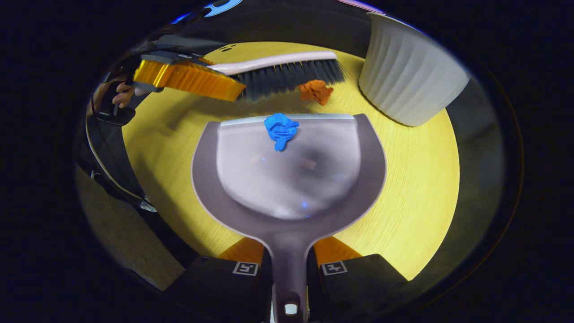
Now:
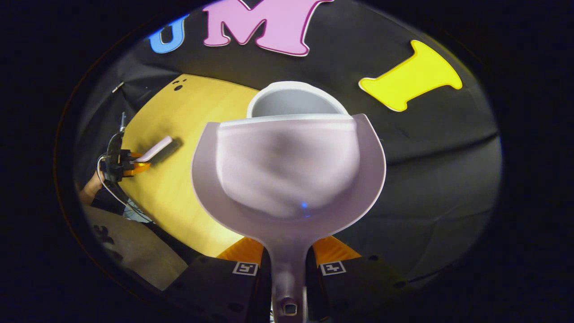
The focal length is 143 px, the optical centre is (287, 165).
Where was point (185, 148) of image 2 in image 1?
hidden
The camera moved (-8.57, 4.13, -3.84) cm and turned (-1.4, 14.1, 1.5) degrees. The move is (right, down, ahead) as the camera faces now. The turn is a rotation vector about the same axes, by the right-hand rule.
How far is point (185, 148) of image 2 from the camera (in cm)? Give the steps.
Match in image 1: hidden, so can't triangulate
Depth by eye ≈ 41.5 cm
